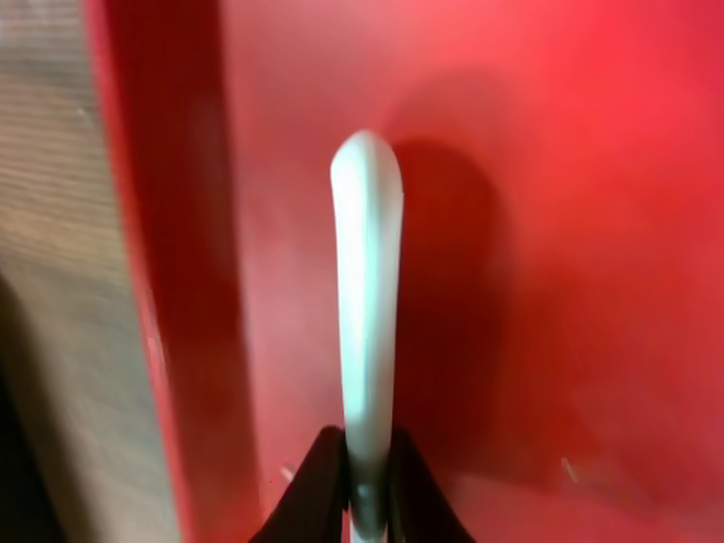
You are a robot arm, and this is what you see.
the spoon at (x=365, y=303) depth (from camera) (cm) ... 7.1
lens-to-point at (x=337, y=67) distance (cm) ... 7.6
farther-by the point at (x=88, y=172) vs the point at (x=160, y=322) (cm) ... 2.5
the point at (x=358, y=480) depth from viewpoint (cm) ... 8.0
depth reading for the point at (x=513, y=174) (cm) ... 7.1
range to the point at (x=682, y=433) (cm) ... 7.4
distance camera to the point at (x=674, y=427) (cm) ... 7.4
